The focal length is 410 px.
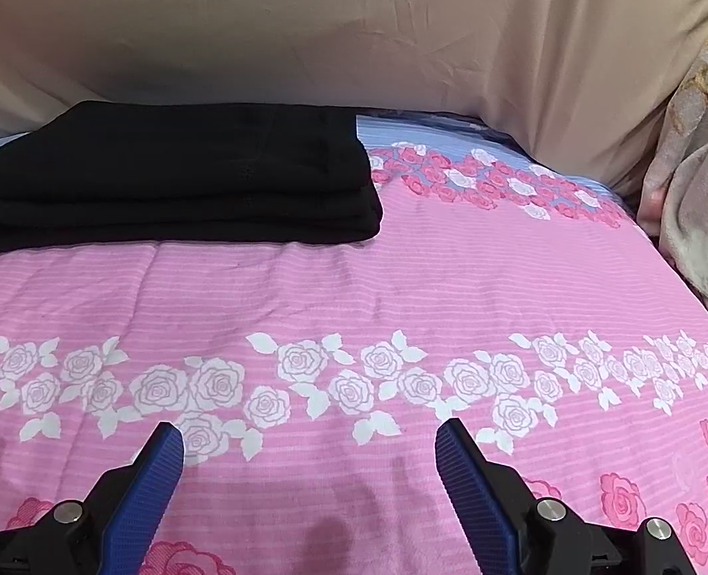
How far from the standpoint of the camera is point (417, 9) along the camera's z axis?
1.171 feet

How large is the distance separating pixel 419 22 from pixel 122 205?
13.80 inches

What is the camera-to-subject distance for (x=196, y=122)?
1.005 feet

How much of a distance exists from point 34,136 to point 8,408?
25.4 centimetres

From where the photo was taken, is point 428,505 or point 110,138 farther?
point 110,138

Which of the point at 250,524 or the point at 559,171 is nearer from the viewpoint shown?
the point at 250,524

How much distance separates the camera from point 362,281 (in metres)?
0.24

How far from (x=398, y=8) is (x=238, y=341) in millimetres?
373

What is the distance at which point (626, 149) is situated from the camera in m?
0.49

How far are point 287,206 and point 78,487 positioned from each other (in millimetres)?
194

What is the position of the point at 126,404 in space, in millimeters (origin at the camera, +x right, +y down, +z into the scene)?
(-93, 47, 145)

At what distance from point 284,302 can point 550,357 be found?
158mm

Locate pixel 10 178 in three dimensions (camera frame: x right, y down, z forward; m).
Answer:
(-0.226, -0.081, 0.196)

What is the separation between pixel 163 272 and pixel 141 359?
0.07 metres

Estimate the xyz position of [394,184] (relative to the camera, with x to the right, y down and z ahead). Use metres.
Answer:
(0.039, -0.095, 0.372)

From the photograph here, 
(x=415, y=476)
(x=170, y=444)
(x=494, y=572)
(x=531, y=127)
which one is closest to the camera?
(x=494, y=572)

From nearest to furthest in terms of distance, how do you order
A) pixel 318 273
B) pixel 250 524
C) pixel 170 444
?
pixel 170 444 < pixel 250 524 < pixel 318 273

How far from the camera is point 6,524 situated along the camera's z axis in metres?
0.09

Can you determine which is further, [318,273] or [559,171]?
[559,171]

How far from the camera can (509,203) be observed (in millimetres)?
403

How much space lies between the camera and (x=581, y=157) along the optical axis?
1.642 feet

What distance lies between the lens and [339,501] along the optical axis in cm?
13.4

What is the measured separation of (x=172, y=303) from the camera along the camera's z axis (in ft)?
0.66
